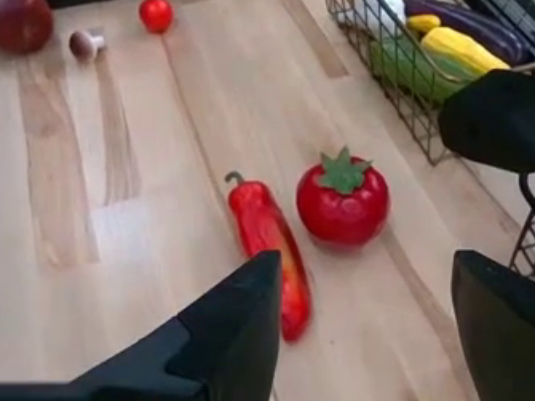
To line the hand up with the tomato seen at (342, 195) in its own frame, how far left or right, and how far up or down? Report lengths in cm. Left by 0.2 centimetres / down by 7.6 centimetres
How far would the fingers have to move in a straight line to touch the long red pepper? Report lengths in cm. 26.8 centimetres
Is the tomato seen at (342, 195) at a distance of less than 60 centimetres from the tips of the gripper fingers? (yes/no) Yes
